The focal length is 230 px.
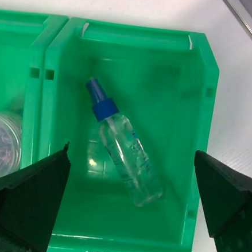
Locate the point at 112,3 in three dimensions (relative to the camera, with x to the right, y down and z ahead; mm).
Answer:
(-13, -123, 227)

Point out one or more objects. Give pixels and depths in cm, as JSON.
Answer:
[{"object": "blue cap", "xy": [104, 108], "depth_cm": 21.2}, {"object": "tray", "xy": [199, 135], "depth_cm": 15.8}]

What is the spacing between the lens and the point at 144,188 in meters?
0.214

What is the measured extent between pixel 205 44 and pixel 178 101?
66 mm

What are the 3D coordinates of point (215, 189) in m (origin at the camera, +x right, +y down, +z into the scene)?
(0.043, 0.031, 0.106)

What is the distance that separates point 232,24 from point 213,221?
201 mm

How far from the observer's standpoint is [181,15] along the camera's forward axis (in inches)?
8.84

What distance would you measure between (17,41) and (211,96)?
0.182 metres

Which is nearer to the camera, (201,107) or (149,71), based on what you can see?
(201,107)

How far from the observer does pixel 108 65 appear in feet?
0.754

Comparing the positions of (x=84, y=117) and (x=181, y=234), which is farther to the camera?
(x=84, y=117)

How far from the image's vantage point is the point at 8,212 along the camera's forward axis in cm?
8.4

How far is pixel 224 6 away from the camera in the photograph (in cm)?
22.2

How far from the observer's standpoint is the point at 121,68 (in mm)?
229

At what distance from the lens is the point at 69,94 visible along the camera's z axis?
7.28 inches

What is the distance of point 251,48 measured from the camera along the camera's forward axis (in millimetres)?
224

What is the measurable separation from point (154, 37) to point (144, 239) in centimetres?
16.2
